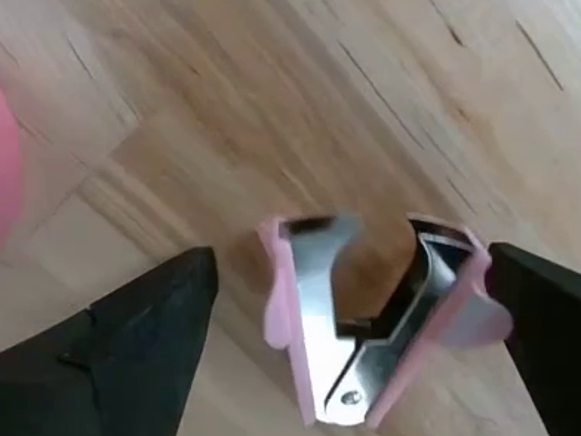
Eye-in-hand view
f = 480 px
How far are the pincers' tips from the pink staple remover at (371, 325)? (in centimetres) 1.4
